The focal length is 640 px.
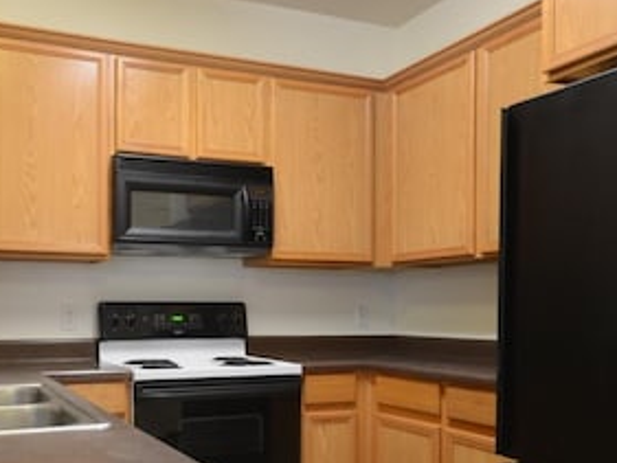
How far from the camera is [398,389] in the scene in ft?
8.97

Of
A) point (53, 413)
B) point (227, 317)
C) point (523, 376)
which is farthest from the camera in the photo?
point (227, 317)

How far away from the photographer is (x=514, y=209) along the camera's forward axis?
1932mm

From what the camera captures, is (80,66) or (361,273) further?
(361,273)

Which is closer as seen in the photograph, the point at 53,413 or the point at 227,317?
the point at 53,413

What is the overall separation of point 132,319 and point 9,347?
562 millimetres

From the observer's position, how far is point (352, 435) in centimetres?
286

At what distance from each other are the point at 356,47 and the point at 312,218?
44.7 inches

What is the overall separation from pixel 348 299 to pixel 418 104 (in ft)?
3.54

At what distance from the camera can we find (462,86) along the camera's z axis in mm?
2912

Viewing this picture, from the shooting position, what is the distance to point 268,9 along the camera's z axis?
352 cm

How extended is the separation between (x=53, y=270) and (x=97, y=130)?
26.9 inches

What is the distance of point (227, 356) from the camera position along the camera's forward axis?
3072 millimetres

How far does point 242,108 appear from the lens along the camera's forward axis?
3.06 m

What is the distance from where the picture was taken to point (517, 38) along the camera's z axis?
268 cm

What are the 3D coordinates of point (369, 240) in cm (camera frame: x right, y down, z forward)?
(29, 6, 331)

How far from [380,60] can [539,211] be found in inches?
85.9

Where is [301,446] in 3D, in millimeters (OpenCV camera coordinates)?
(-37, 948, 2735)

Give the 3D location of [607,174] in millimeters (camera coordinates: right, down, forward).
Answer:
(714, -127, 1695)

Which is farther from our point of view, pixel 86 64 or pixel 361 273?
pixel 361 273

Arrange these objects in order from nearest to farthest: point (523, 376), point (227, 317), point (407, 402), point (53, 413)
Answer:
point (53, 413) < point (523, 376) < point (407, 402) < point (227, 317)

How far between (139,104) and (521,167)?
166cm

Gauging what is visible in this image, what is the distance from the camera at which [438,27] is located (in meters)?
3.55
